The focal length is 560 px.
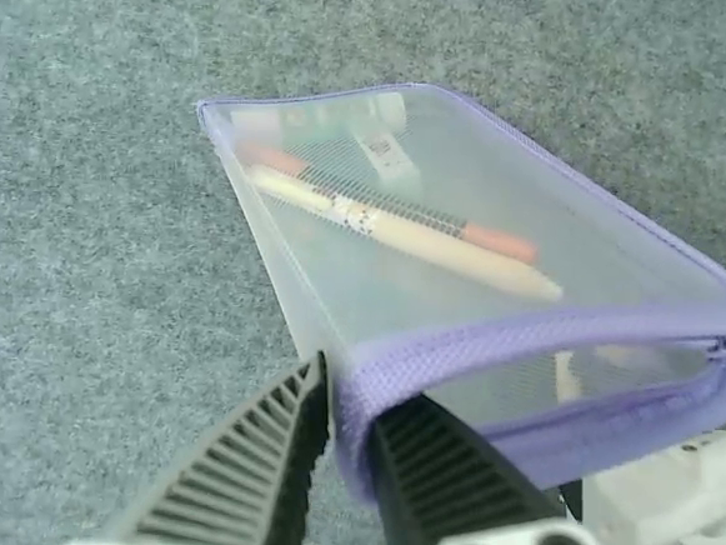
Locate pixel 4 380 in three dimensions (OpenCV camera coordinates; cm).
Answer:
(-17.0, 5.1, 27.2)

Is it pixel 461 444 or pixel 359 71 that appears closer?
pixel 461 444

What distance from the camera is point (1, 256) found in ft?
0.913

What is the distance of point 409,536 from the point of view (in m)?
0.079

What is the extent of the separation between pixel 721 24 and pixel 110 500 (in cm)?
40.0

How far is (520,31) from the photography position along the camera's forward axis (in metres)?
0.301

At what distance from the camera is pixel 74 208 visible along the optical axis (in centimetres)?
28.2

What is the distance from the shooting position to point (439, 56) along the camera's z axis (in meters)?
0.298

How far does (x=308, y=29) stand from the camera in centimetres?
29.7

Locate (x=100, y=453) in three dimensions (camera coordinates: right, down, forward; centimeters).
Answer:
(-12.4, 8.6, 27.0)

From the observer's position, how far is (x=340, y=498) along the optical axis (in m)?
0.272

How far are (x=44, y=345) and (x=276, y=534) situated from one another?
23.8 cm

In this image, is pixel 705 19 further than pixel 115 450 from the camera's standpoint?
Yes

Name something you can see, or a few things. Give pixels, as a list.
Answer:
- cream pen [402,230]
- translucent pouch [502,294]

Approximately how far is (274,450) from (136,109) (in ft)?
0.791

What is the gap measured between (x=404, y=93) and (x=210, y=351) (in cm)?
16.4

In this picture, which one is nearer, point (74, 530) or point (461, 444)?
point (461, 444)

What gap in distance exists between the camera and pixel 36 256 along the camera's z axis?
279 mm
